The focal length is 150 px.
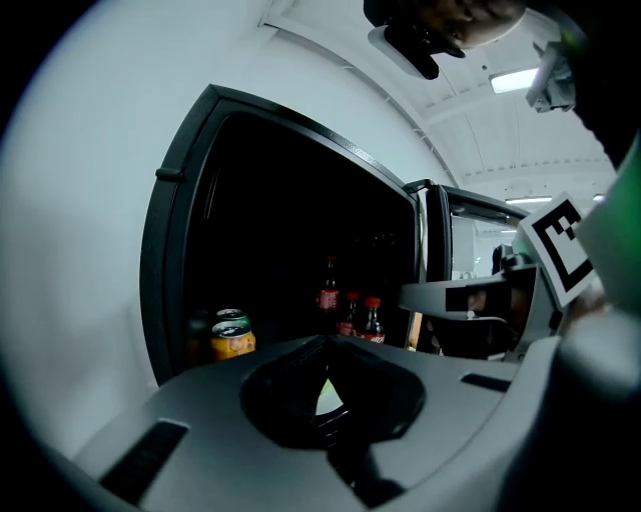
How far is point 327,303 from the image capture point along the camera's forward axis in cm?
35.6

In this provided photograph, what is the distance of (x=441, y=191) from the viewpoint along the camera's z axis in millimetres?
213

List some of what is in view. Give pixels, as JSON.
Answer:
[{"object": "cans", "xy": [232, 341]}, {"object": "fridge", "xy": [175, 251]}]

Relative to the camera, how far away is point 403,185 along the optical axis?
0.251m
